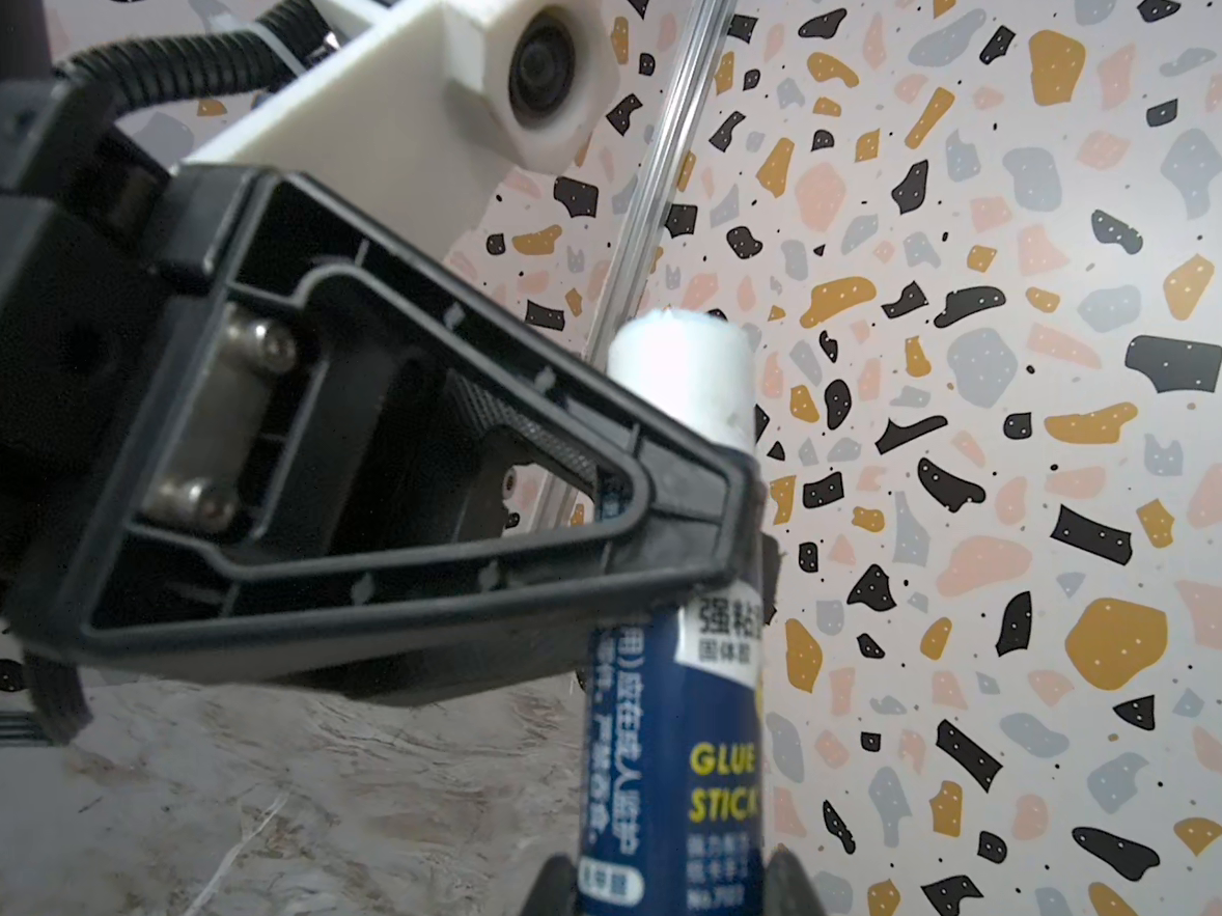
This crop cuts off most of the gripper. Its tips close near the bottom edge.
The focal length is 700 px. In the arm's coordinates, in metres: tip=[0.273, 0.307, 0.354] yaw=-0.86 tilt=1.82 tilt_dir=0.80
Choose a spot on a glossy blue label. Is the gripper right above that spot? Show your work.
Glossy blue label: pixel (669, 871)
Where the gripper would land: (663, 891)
Error right in the picture ≈ -0.006 m
Error up in the picture ≈ -0.017 m (as if seen from straight overhead; perspective puts the point's pixel above the landing spot)
Picture right, in the arm's axes = (cos(yaw), sin(yaw)) = (cos(-0.86), sin(-0.86)) = (0.652, -0.758)
Picture up, in the arm's axes = (-sin(yaw), cos(yaw)) = (0.758, 0.652)
Move = error right × picture right + error up × picture up = -0.006 × (0.652, -0.758) + (-0.017) × (0.758, 0.652) = (-0.017, -0.007) m
New position = tip + move = (0.273, 0.307) + (-0.017, -0.007) = (0.256, 0.300) m
Distance to move = √((-0.017)² + (-0.007)²) = 0.018 m
Lined up (within 0.02 m)? 0.018 < 0.02, so yes
